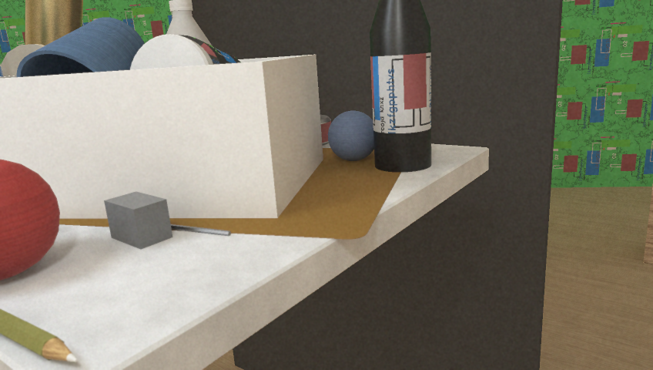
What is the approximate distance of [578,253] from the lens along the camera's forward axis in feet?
6.962

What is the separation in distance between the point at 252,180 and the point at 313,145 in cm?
15.1

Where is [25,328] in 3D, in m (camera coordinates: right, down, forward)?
(-0.141, 0.067, 0.227)

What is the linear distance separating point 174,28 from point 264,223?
1.298 ft

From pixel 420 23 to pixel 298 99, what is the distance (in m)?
0.136

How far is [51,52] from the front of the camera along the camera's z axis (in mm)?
377

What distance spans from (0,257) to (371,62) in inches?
13.90

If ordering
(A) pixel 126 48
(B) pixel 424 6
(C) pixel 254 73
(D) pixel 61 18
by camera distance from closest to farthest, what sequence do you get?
(C) pixel 254 73
(A) pixel 126 48
(D) pixel 61 18
(B) pixel 424 6

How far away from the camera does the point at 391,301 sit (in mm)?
1087

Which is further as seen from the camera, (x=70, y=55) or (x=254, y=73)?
(x=70, y=55)

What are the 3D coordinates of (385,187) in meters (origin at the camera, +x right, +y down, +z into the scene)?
(0.054, 0.002, 0.444)

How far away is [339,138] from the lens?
0.526 m

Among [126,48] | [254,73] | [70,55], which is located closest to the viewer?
[254,73]

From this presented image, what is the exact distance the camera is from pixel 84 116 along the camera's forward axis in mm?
388

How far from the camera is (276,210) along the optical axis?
38.2cm

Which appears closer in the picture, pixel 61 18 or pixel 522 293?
pixel 61 18

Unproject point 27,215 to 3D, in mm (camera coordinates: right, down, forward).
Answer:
(-177, 18, 287)

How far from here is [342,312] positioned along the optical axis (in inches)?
46.73

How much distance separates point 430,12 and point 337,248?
656 mm

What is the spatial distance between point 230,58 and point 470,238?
639 mm

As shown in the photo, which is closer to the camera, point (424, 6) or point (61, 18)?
point (61, 18)

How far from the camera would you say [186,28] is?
64.9 centimetres

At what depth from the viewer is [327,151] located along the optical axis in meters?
0.615
